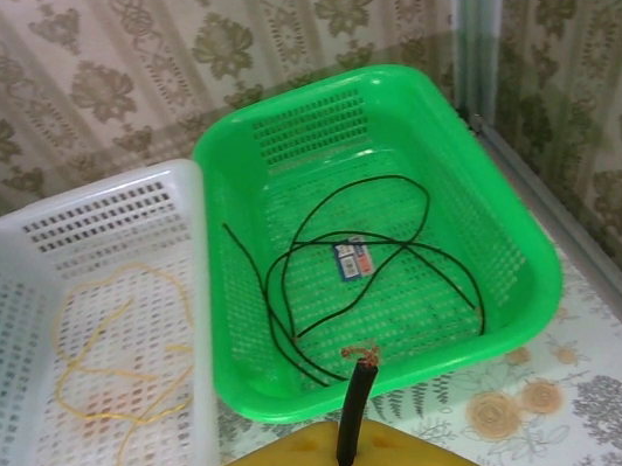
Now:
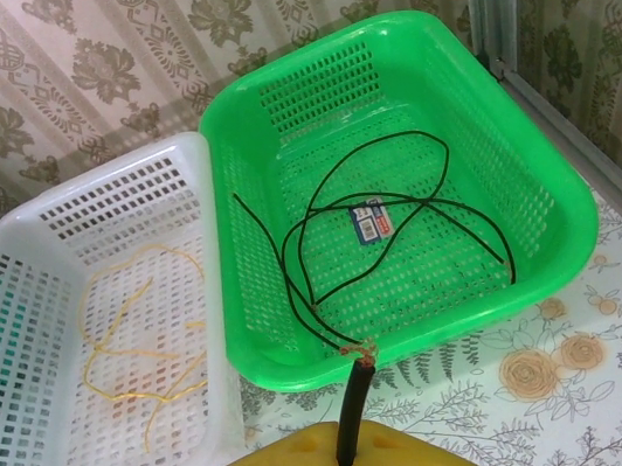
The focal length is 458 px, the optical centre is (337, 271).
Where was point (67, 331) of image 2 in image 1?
[40, 345]
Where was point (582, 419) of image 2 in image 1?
[540, 460]
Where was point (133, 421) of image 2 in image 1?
[106, 441]
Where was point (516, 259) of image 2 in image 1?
[486, 306]
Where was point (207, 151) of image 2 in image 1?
[200, 178]
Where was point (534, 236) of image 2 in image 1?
[505, 287]
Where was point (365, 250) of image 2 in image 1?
[345, 286]
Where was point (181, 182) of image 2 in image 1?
[170, 206]
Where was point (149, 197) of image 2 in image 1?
[136, 218]
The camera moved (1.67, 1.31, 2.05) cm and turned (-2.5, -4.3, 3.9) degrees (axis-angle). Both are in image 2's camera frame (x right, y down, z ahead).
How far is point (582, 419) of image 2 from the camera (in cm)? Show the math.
Same point in image 1: (540, 460)
Lens distortion: small
With the camera's turn undone = (540, 460) rotated by (2.5, 4.3, -3.9) degrees = (591, 428)
Parallax in x = 591 − 582 = 9 px, too small to triangulate
Estimated depth ≈ 30.8 cm
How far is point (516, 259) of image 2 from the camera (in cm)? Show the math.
Same point in image 1: (486, 306)
Lens distortion: small
With the camera's turn undone = (486, 306) rotated by (2.5, 4.3, -3.9) degrees = (526, 275)
Parallax in y = 275 − 259 = 16 px
Pixels from centre = 275 − 271 = 4 px
Depth = (focal length × move down − pixels from centre × move ahead) / parallax = (458 × 1.31 − 4 × 2.05) / 16 = (599.98 − 8.2) / 16 = 591.78 / 16 = 37.0 cm
